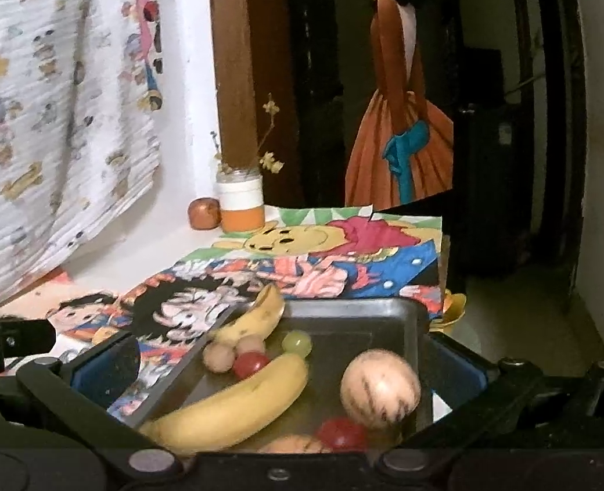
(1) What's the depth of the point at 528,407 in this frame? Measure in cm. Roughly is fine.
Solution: About 8 centimetres.
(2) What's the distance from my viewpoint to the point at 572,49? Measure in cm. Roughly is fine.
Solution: It's 180 centimetres away.
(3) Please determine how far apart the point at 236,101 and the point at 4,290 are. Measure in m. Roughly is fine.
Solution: It comes to 0.53 metres.
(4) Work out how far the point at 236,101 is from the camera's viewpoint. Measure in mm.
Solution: Around 780 millimetres.
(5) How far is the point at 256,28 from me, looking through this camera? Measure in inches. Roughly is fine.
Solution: Somewhere near 30 inches.
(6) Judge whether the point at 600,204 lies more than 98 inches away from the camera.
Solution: No.
